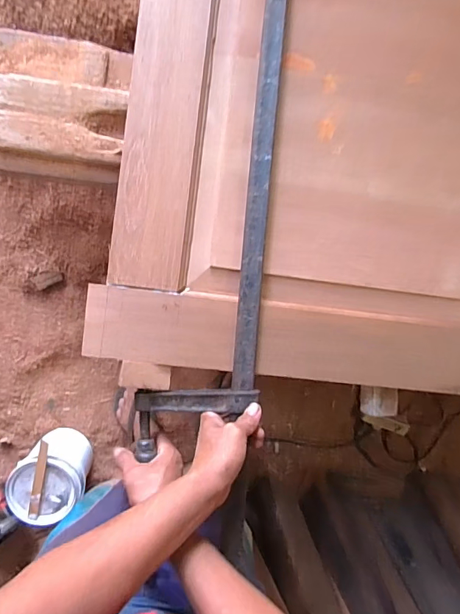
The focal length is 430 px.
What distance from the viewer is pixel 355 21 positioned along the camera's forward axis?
0.617 meters

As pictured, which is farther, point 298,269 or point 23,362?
point 23,362

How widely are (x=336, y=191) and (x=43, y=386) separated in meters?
1.019

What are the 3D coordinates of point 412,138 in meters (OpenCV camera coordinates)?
(0.260, -0.244, 0.641)

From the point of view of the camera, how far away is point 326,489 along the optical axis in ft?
4.726

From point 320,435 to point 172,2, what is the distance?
1.271m

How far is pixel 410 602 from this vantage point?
1.175m

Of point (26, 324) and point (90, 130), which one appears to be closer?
point (90, 130)

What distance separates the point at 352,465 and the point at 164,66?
134.9cm

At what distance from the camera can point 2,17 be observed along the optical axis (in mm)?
963

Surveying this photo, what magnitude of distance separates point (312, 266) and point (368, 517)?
1.056 metres

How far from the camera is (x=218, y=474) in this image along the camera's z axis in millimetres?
479

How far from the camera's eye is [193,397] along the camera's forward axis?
574mm

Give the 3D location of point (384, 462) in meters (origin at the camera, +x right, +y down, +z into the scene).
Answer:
(0.515, 0.528, 1.492)

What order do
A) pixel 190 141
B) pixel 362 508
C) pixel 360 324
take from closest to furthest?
pixel 190 141 < pixel 360 324 < pixel 362 508

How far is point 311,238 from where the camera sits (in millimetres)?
611

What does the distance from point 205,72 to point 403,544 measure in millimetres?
1395

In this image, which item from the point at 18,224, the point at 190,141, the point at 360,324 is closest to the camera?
the point at 190,141

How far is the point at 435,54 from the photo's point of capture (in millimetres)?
646

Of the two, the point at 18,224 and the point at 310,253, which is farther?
the point at 18,224

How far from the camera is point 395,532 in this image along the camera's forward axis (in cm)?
140.2

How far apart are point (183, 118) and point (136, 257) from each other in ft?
0.646

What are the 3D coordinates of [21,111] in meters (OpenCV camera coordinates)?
(-0.300, -0.278, 0.582)
